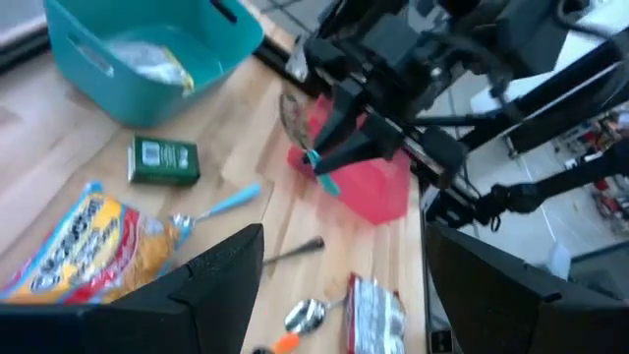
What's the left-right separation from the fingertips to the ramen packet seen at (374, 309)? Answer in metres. My estimate is 0.078 m to the right.
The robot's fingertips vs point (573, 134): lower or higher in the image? The robot's fingertips are lower in the image.
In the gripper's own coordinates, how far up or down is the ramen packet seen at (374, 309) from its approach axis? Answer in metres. Move 0.300 m down.
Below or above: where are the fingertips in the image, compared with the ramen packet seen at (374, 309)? The fingertips appear above the ramen packet seen at (374, 309) in the image.
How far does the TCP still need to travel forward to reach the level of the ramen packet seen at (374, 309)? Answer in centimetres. Close to 29.7 cm.
